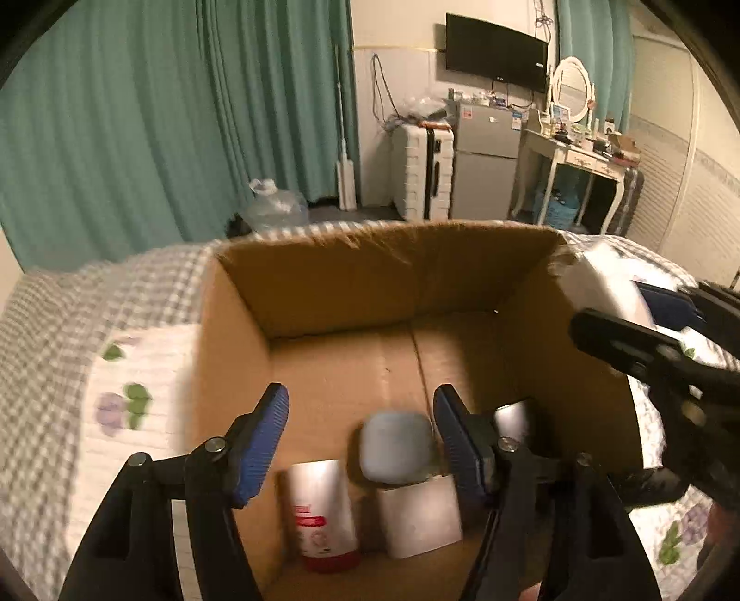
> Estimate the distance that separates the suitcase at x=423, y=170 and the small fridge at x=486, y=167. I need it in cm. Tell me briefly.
About 38.4 centimetres.
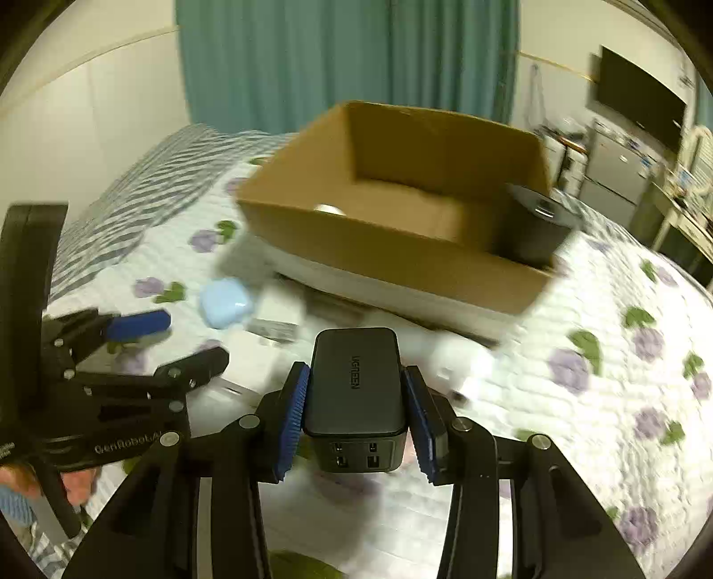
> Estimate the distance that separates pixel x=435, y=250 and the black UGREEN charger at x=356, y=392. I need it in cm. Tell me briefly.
About 7.9 centimetres.
